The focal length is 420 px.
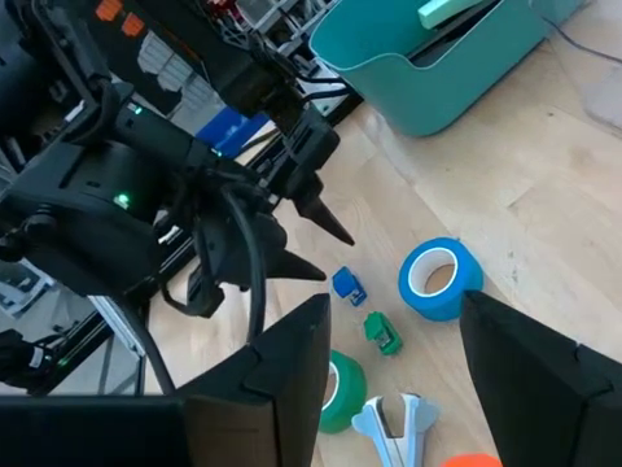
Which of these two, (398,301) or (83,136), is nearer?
(83,136)

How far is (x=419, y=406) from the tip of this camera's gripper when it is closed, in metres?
0.194

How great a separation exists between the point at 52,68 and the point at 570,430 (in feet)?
0.938

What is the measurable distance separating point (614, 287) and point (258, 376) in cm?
27.1

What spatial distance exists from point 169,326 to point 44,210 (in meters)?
0.414

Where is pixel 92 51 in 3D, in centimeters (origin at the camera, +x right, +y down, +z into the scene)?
(-12.1, -10.2, 24.8)

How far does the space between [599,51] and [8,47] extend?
43.8 cm

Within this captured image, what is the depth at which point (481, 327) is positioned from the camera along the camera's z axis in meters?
0.087

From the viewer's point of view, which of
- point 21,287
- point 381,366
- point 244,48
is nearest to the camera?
point 381,366

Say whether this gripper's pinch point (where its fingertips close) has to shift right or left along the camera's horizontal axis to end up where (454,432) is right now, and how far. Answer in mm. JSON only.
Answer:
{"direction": "right", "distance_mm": 72}

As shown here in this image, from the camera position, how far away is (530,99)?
377 mm

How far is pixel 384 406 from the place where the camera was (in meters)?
0.313

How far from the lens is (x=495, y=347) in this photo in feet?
0.264

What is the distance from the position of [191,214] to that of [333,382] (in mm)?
166

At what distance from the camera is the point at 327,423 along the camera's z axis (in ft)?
1.032

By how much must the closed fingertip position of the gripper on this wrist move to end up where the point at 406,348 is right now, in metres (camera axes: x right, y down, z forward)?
(0.054, 0.072, 0.219)

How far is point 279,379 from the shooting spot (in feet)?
0.207

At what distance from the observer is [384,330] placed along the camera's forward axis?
12.98 inches

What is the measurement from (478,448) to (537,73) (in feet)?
1.120

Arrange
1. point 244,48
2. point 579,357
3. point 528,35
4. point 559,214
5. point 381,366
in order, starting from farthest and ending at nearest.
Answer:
point 244,48
point 528,35
point 381,366
point 559,214
point 579,357

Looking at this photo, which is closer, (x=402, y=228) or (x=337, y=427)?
(x=337, y=427)

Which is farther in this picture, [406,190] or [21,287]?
[21,287]

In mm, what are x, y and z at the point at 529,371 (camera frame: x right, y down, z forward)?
(38, 24, 68)

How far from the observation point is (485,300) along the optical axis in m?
0.095

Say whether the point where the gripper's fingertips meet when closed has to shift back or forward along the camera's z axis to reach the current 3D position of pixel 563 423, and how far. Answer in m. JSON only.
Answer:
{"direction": "back", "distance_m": 0.048}

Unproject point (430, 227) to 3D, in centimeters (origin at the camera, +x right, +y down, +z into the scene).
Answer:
(11.0, -0.5, 37.7)

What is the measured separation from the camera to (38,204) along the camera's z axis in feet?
0.701
